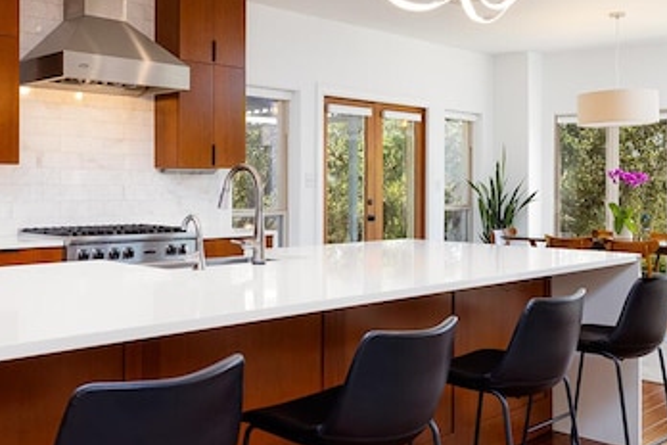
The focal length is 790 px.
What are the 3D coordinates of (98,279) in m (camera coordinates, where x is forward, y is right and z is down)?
(2.30, -0.69, 0.17)

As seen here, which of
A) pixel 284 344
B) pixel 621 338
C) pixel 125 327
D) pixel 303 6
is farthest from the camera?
pixel 303 6

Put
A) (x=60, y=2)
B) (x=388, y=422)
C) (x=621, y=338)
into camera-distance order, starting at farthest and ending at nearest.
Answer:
(x=60, y=2), (x=621, y=338), (x=388, y=422)

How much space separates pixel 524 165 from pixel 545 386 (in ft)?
19.7

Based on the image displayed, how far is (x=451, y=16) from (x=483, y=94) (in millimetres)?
2117

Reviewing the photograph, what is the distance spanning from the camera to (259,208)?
3.13 metres

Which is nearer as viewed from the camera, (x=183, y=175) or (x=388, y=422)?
(x=388, y=422)

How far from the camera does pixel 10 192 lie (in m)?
4.73

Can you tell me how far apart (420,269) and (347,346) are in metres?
0.38

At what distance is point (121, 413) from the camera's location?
136 cm

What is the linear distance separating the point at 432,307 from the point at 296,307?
132cm

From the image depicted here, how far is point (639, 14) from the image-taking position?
21.2ft

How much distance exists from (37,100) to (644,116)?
4516 millimetres

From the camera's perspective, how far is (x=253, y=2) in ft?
19.8

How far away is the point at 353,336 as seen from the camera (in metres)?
2.84

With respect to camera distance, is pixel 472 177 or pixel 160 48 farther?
pixel 472 177

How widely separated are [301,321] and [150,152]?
3173 mm

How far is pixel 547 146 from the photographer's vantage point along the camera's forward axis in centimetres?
858

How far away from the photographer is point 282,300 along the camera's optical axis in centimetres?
200

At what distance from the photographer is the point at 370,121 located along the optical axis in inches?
284

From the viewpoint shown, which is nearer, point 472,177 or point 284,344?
point 284,344

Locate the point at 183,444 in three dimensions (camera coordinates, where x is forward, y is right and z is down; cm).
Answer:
(145, -28, 41)

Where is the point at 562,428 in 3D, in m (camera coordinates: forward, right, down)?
(3.97, 1.11, 1.00)
